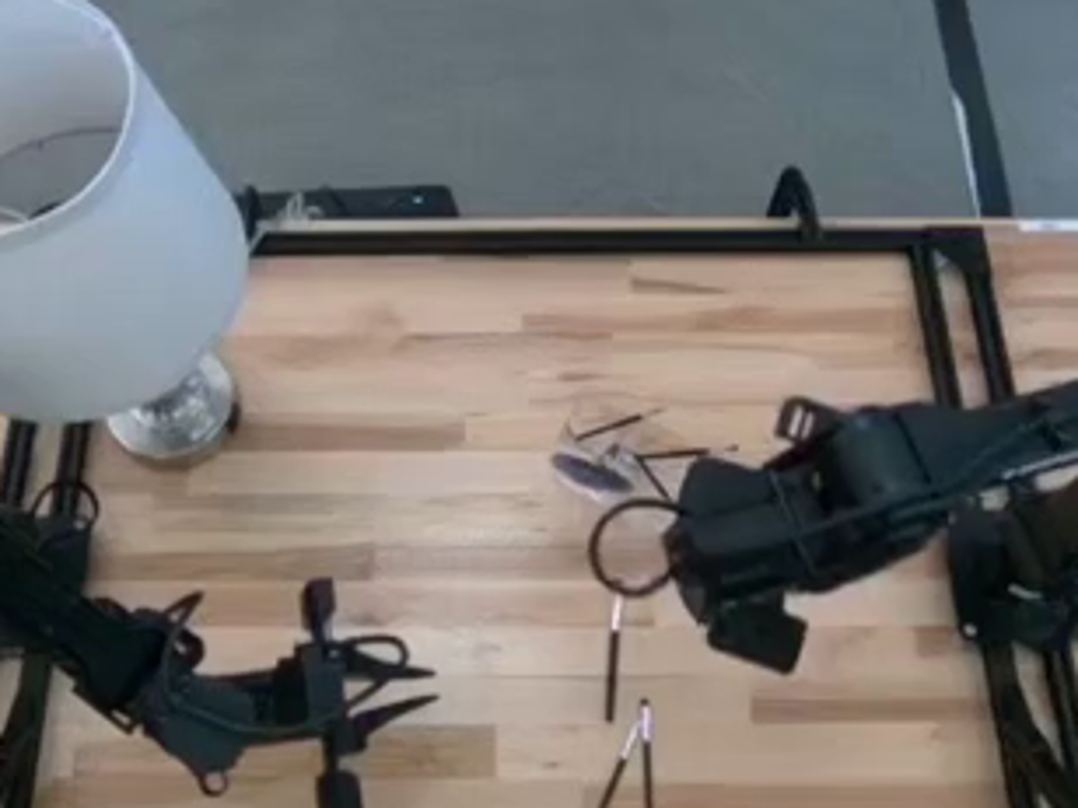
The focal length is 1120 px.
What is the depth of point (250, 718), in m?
0.822
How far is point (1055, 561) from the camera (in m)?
0.881
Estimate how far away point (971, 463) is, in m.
0.591
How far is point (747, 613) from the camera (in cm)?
74.0
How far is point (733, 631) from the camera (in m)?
0.739
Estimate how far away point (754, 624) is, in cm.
74.0
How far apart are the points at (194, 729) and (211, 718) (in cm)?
1.3
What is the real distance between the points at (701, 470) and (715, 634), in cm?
11.1
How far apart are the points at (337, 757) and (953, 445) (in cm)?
50.0
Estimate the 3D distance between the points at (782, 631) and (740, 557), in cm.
13.6
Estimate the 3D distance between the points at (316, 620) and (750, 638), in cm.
32.8
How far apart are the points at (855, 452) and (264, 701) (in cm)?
47.5
